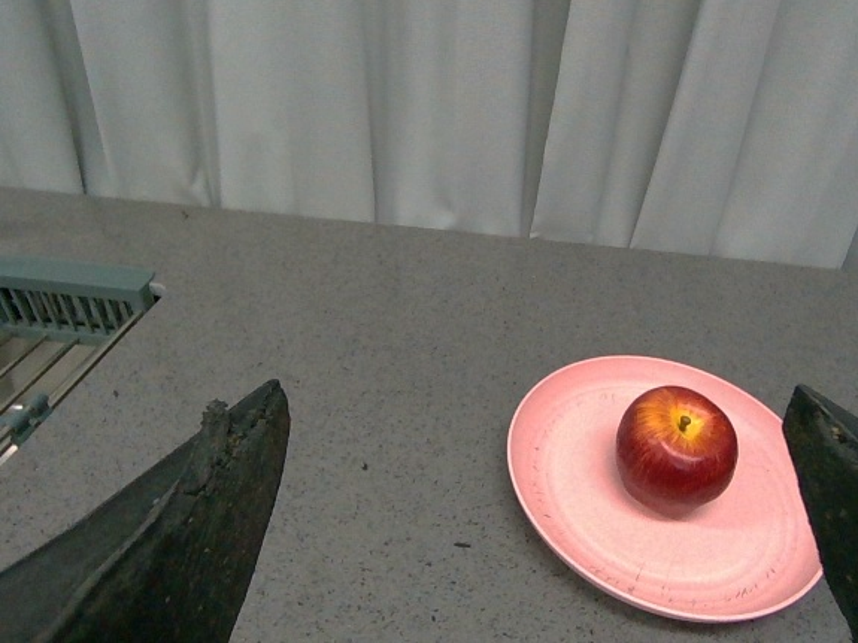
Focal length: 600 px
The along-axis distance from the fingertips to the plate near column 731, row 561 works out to 6.5 inches.
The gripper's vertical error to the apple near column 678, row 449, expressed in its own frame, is 8.3 inches down.
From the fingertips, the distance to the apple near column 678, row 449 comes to 12.4 inches.
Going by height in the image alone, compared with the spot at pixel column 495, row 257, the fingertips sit lower.
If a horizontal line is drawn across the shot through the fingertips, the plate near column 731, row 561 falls below it.
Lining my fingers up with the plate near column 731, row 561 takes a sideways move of 6.1 inches to the right.
